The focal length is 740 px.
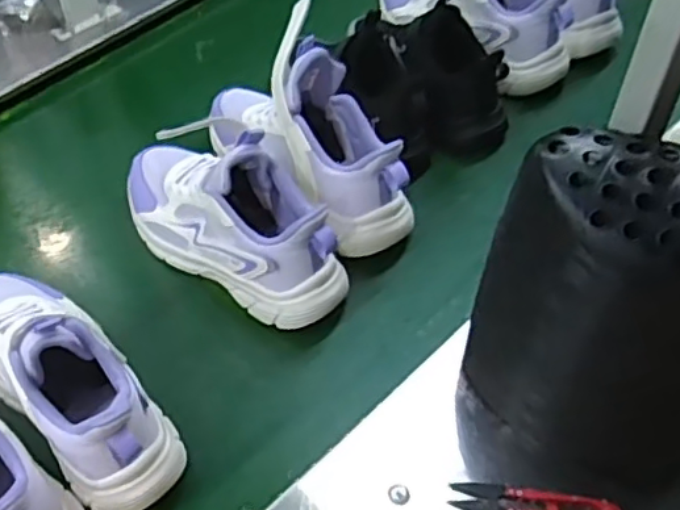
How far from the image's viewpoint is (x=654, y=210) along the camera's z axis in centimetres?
41.6

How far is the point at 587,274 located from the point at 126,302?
38.3cm

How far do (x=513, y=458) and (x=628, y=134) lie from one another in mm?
229

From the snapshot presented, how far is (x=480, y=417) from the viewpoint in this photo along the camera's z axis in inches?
21.62

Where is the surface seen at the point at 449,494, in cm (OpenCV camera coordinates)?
(7.1, 16.3, 50.7)

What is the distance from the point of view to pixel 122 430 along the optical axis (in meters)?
0.449

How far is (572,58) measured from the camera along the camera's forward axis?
33.17 inches

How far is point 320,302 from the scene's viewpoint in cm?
61.2

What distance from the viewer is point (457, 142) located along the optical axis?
0.780m

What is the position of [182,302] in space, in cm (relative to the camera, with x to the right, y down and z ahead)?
(-14.0, 4.3, 63.8)

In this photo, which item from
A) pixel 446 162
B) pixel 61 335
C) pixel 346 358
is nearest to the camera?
pixel 61 335

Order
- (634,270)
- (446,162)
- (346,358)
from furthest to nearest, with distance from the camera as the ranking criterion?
1. (446,162)
2. (346,358)
3. (634,270)

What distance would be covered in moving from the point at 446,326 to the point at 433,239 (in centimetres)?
11.4

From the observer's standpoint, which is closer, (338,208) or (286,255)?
(286,255)

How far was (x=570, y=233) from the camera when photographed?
0.432 m

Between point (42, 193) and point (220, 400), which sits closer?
point (220, 400)

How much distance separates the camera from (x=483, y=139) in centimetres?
77.8

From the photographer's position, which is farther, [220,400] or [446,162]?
[446,162]

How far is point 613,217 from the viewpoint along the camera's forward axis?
42.1cm

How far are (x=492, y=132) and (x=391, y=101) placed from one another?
0.117 meters

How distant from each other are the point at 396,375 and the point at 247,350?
122 mm

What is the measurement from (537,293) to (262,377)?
0.763 feet

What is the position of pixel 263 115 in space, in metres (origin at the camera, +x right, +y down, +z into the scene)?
(-0.075, -0.130, 0.705)
